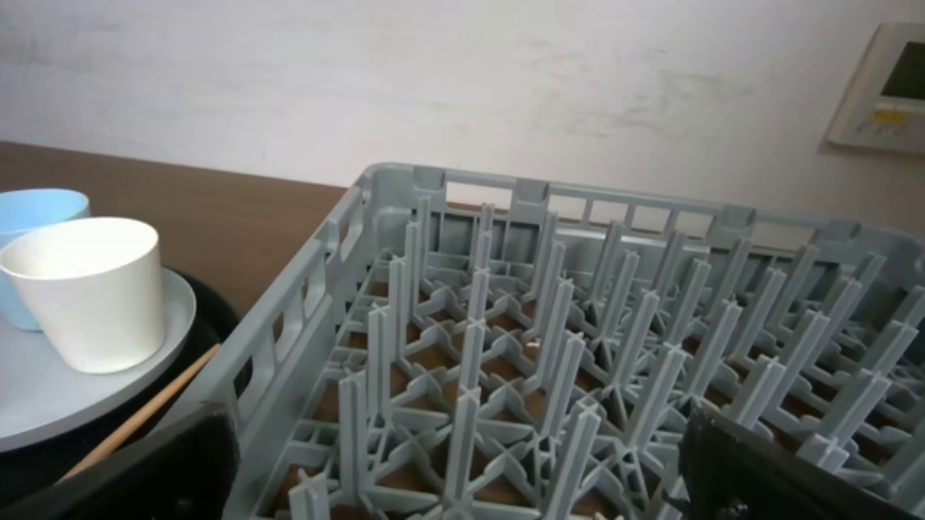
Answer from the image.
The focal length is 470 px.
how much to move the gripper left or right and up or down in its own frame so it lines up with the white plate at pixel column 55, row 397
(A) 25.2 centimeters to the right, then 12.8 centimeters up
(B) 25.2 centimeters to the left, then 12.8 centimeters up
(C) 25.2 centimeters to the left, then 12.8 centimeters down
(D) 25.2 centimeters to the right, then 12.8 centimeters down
C
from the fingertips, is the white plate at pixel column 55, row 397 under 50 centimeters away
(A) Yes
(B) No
A
